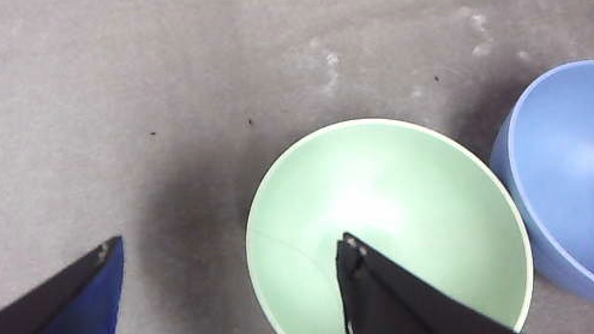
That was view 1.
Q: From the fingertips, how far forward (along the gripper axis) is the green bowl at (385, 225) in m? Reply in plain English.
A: The gripper's remaining advance to be level with the green bowl at (385, 225) is 0.209 meters.
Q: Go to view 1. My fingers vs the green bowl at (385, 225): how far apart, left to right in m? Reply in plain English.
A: Measured left/right from the fingertips, the green bowl at (385, 225) sits 0.104 meters right.
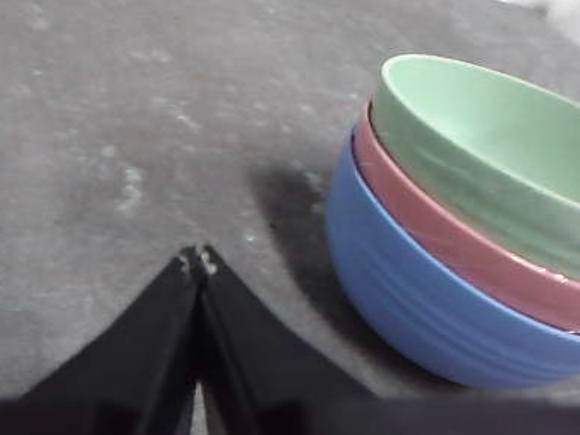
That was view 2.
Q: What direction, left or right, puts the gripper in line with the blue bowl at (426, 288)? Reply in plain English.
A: To line up with the blue bowl at (426, 288), the gripper must shift right.
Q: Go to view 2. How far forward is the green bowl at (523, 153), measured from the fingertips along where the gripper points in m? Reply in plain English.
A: Along the tool axis, the green bowl at (523, 153) sits beyond the tool tip by 0.218 meters.
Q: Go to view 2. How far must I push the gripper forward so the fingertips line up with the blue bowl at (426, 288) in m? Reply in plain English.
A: For the fingertips to be even with the blue bowl at (426, 288), the arm must advance 0.111 meters.
